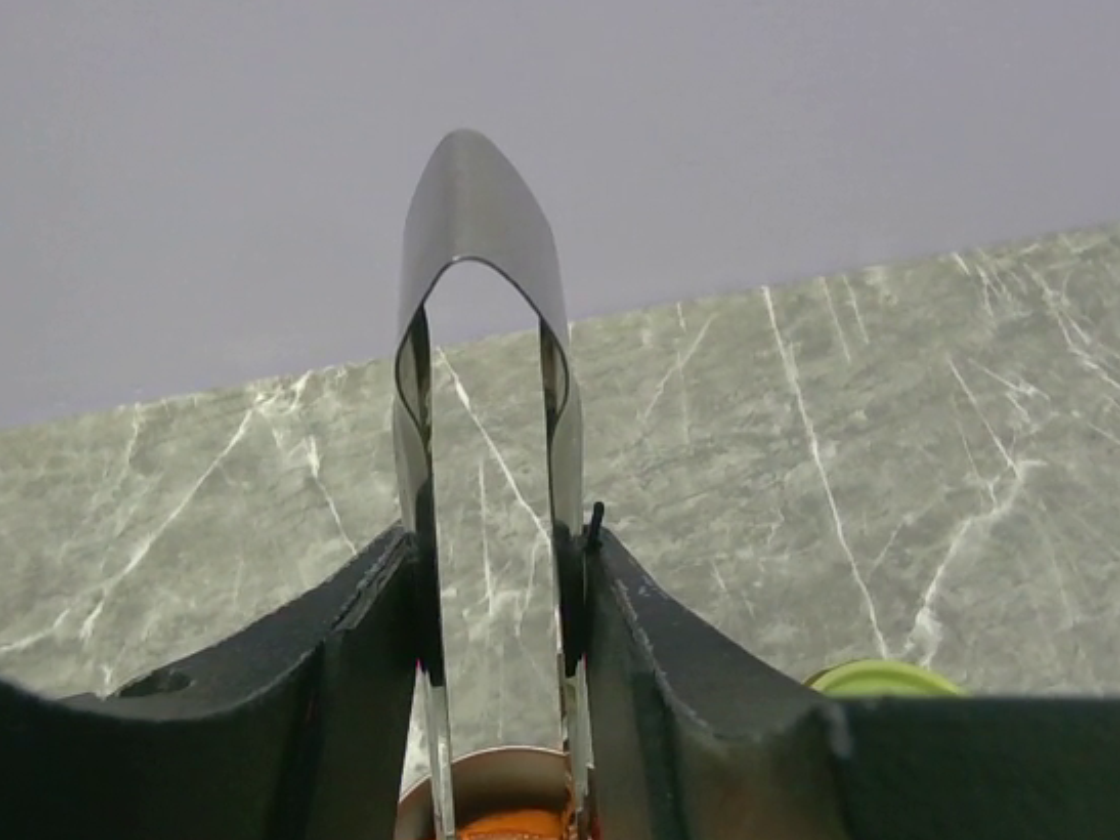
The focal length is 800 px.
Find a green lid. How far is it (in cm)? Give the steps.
Position in the image: (869, 677)
Endpoints: (811, 678), (944, 678)
Apparent span = 944 − 811 = 133 px
Real span ≈ 6.3 cm
Depth = focal length × real span ÷ apparent span = 800 × 6.3 ÷ 133 = 37.9 cm
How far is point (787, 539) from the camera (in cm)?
44.2
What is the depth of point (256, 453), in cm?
47.7
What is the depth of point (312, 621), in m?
0.095
